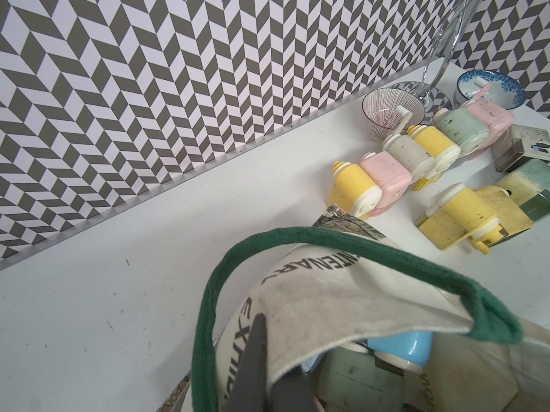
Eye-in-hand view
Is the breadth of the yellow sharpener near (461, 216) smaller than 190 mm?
yes
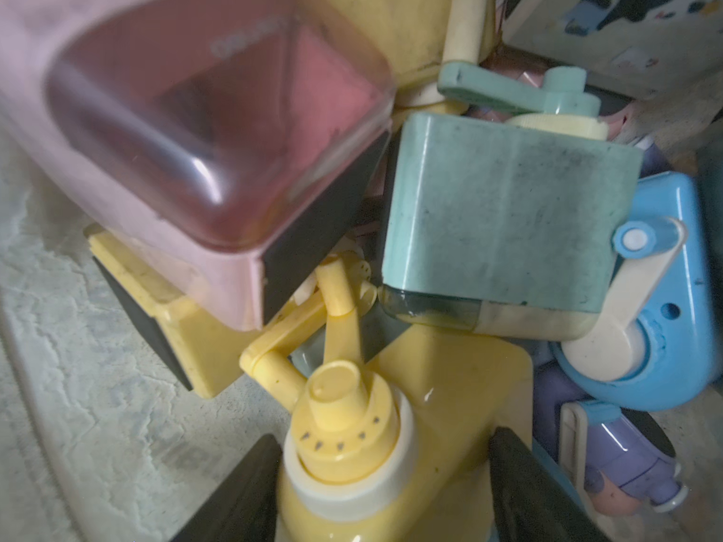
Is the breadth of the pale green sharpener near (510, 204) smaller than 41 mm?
no
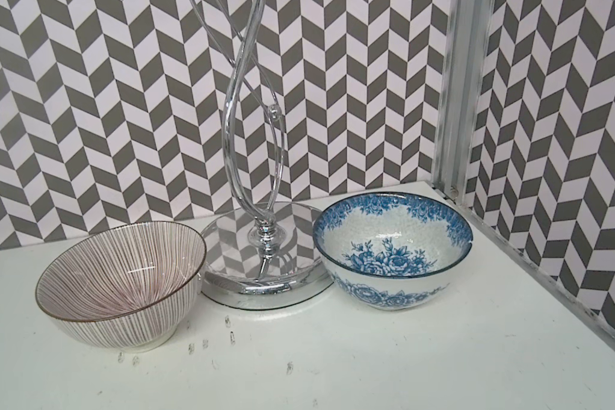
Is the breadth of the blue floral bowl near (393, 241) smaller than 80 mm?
no
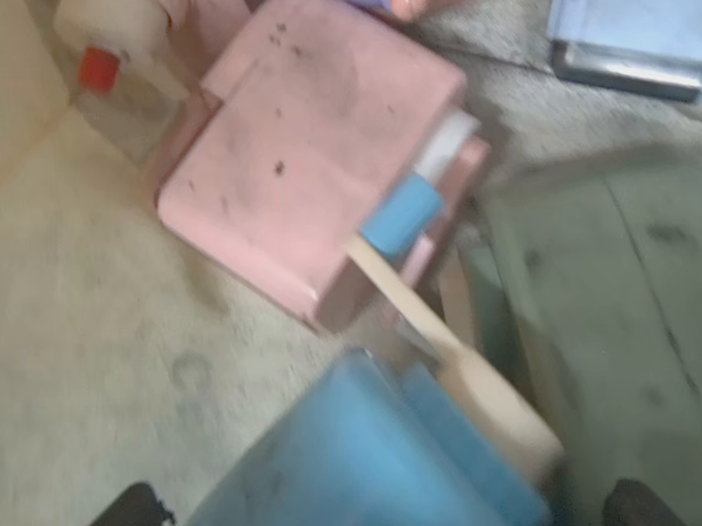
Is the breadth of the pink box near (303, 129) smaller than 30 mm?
no
